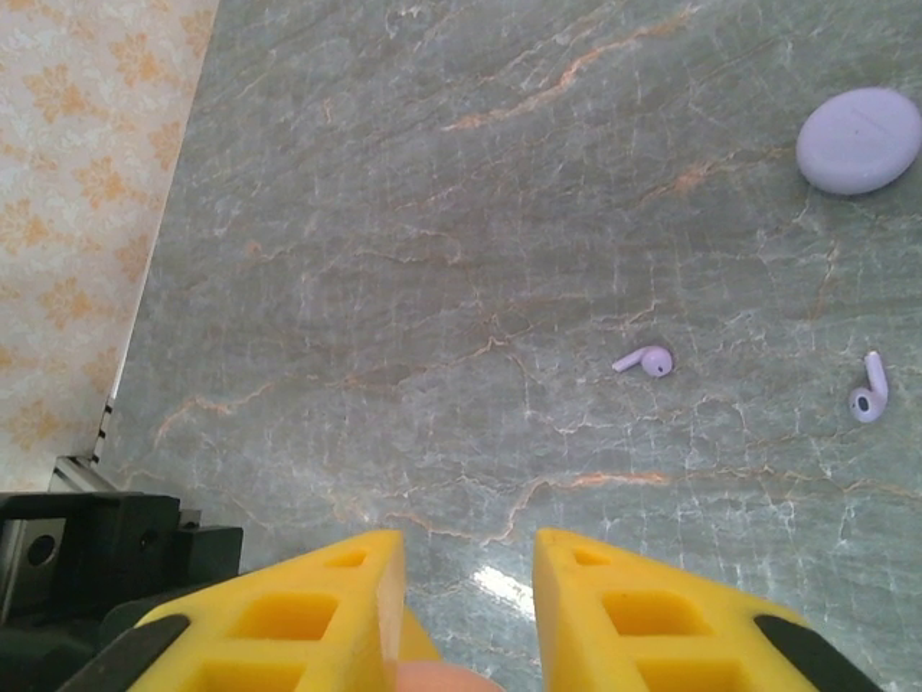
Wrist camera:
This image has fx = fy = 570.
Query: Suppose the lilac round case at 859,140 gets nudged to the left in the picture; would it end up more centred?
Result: Yes.
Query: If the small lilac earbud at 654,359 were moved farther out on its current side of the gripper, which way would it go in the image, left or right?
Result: Right.
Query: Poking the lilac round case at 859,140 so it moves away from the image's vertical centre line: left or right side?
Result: Left.
